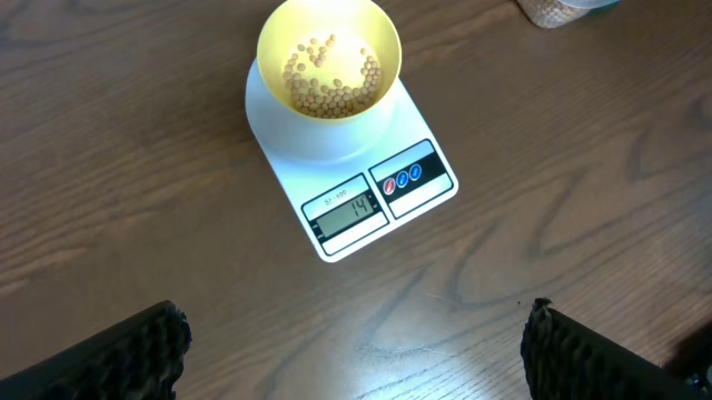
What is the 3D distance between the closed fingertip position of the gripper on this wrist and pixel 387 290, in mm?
260

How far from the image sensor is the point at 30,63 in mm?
376

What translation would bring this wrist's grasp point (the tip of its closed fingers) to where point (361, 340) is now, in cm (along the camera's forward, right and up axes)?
(24.5, 0.3, -9.9)

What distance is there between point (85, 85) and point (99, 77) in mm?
17

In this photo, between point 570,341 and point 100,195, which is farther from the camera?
point 100,195

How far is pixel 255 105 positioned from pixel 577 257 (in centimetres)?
34.8

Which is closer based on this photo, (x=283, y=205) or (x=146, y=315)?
(x=146, y=315)

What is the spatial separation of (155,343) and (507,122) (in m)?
0.377

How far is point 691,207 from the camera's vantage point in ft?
1.209

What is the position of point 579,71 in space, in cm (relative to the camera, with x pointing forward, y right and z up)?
(39.1, 24.0, 14.1)

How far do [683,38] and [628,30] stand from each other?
6.2 centimetres

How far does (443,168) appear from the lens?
35.1cm

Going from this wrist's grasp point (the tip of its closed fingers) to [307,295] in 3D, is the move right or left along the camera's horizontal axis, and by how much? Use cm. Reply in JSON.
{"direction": "left", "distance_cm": 4.8}

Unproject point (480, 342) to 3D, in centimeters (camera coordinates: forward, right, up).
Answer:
(34.3, 11.5, -13.6)

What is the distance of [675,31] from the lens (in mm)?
402

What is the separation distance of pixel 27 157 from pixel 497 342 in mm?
500

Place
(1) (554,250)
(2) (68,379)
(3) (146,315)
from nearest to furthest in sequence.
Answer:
(2) (68,379)
(3) (146,315)
(1) (554,250)

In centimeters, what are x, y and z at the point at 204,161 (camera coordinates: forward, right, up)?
(36.4, -15.6, 3.9)

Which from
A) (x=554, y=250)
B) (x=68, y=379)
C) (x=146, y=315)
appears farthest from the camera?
(x=554, y=250)

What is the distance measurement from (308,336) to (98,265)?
21.4cm

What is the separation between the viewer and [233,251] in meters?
0.350

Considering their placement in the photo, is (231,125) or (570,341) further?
(231,125)

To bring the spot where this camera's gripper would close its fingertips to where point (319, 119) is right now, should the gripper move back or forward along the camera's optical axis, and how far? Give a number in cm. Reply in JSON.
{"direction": "forward", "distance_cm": 18.9}

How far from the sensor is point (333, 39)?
33.9 centimetres

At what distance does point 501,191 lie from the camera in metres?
0.367

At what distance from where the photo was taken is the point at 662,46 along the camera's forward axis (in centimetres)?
39.8

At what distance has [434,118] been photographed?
0.378 meters
